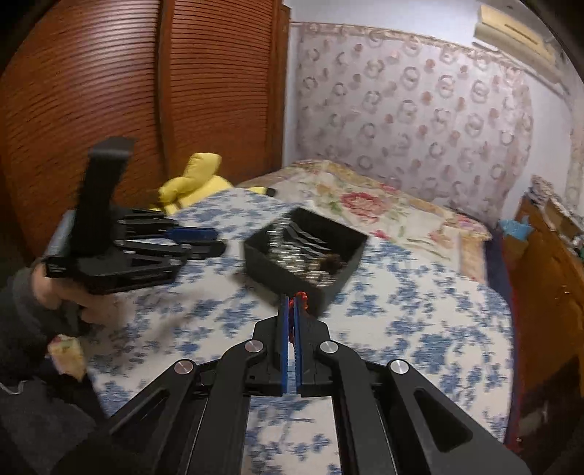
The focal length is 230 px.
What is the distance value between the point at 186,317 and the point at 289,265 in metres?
0.157

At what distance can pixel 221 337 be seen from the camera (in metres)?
0.236

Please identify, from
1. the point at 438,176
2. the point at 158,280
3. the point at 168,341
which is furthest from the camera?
the point at 438,176

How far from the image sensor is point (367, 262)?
0.348 meters

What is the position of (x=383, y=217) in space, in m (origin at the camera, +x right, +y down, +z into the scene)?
(0.454, -0.142, 1.033)

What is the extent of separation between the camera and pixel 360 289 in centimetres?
30.2

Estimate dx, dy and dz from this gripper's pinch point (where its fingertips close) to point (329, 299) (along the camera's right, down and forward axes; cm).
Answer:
(4.5, 2.5, 12.8)

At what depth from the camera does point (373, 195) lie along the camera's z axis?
1215mm

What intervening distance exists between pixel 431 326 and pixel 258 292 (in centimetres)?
24.2

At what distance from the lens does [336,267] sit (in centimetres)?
31.2

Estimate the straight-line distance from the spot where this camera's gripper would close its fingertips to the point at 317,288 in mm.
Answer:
103

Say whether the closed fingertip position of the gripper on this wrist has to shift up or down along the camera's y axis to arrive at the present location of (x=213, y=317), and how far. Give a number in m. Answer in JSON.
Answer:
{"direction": "down", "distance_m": 0.050}

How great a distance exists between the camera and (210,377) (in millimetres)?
67

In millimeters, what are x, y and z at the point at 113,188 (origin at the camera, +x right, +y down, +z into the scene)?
(-116, -38, 110)

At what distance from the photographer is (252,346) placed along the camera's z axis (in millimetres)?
79

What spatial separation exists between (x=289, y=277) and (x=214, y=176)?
63.5cm

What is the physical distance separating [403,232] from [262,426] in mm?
984

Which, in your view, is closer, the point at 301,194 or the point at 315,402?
the point at 315,402

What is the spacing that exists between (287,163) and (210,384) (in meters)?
2.507

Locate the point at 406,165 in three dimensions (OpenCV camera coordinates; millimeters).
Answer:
(1048, -733, 1747)

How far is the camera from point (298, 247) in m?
0.340

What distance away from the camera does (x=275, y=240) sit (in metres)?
0.315

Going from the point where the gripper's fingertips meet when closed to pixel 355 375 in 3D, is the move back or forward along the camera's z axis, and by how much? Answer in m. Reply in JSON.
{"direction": "back", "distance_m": 0.066}

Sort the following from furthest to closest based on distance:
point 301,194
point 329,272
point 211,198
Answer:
point 301,194 > point 211,198 > point 329,272

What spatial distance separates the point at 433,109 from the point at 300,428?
213.3 cm

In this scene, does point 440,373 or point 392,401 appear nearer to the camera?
point 392,401

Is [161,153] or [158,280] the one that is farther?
[161,153]
